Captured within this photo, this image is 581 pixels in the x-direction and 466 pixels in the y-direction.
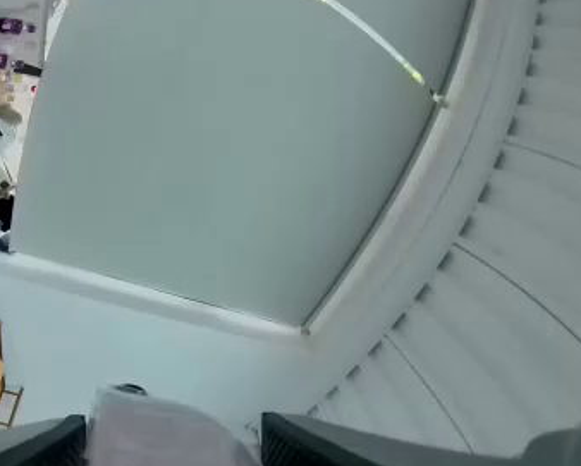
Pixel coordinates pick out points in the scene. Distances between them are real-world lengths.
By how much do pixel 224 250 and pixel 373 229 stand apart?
1016 millimetres

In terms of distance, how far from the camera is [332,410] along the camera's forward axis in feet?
6.101

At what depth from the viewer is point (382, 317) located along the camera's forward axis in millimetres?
1812

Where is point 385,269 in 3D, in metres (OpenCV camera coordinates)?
(0.627, 0.217, 1.777)

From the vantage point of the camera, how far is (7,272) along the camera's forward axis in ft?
2.376

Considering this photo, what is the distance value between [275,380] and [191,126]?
1.692 m

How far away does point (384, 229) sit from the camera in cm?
181.9

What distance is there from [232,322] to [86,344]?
2.882ft

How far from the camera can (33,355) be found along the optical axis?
0.818 meters

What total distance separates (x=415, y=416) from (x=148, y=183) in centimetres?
202.4

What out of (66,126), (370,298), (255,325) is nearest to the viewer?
(66,126)

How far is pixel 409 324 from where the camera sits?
5.804 ft

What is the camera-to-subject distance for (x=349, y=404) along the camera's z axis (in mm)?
1783

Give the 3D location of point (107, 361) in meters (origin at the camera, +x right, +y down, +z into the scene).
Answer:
(-0.970, 0.702, 1.055)

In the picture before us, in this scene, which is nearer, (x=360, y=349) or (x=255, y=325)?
(x=255, y=325)

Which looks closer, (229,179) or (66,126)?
(66,126)

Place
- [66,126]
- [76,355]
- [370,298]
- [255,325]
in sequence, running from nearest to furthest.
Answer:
1. [66,126]
2. [76,355]
3. [255,325]
4. [370,298]

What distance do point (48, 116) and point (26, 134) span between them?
14.1 centimetres

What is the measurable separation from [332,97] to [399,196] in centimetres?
74.3

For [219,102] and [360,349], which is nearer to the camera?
[219,102]

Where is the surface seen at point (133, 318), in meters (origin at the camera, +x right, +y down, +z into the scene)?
(-0.763, 0.418, 1.072)

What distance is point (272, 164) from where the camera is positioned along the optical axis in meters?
1.408

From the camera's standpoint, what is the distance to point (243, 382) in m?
1.569
